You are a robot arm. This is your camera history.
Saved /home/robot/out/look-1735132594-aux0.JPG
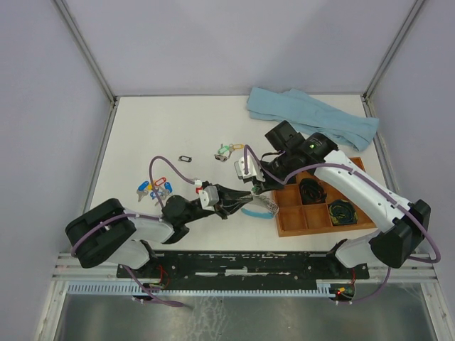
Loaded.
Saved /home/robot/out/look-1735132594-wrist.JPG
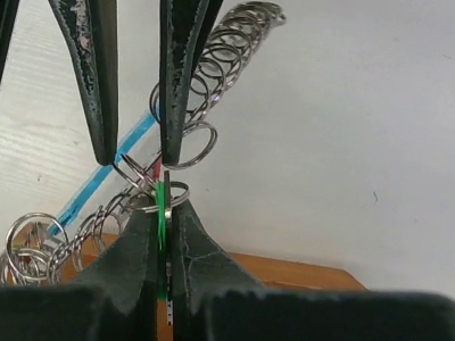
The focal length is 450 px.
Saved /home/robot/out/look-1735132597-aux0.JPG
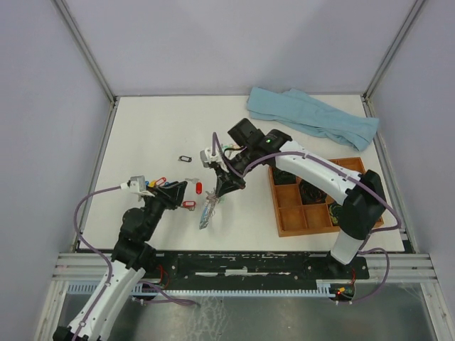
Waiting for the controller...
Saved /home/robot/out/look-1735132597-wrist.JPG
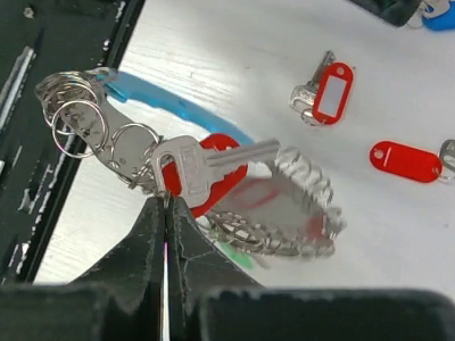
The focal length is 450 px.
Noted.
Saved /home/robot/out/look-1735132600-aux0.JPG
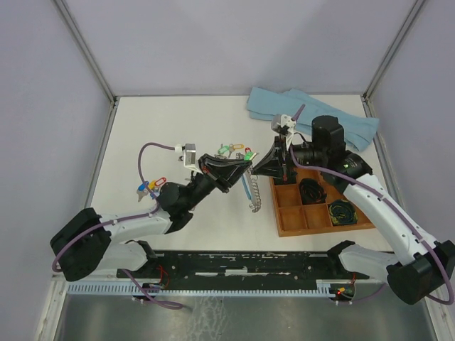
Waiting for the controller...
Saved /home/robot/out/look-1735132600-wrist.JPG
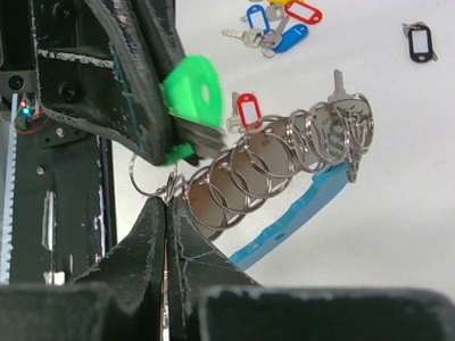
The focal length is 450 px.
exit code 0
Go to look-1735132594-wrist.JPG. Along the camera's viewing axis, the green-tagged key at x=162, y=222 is 12 cm out.
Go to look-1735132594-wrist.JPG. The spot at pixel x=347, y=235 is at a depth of 38 cm.
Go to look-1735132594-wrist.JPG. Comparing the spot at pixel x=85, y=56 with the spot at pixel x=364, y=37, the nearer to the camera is the spot at pixel x=85, y=56.
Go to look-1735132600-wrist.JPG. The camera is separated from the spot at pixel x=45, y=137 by 53 cm.
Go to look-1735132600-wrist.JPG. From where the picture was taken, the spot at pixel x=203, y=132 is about 11 cm away.
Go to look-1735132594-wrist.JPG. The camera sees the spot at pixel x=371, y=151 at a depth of 37 cm.
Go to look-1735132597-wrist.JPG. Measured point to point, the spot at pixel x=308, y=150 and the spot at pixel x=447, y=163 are 10 cm apart.
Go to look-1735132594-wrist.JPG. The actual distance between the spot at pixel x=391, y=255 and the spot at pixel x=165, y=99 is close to 32 cm.
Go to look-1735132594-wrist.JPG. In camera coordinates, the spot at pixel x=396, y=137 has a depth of 37 cm.
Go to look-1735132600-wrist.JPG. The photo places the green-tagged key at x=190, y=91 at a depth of 11 cm.
